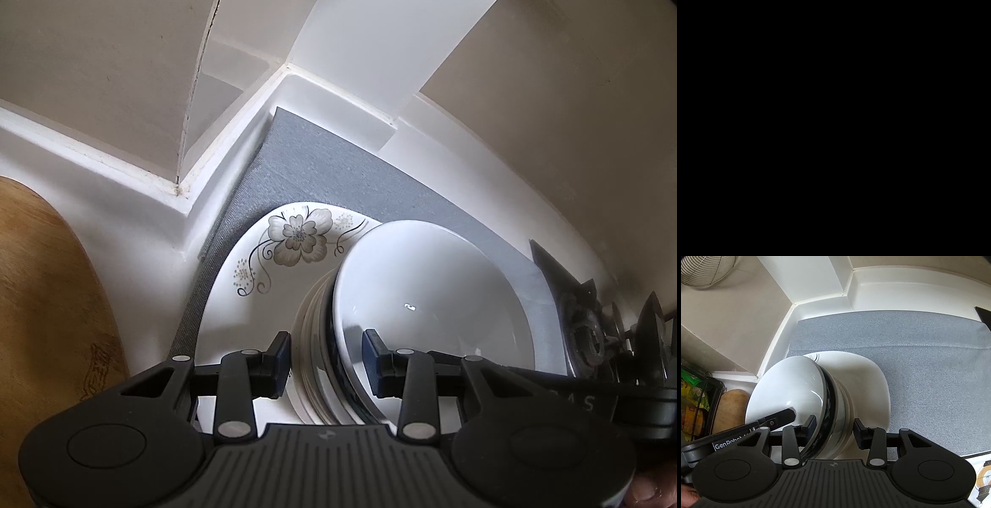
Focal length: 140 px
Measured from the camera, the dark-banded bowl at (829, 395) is 12 cm away.
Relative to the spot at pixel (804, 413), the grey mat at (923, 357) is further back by 5 cm.
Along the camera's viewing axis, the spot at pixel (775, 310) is 29 cm out.
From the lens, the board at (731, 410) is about 33 cm away.
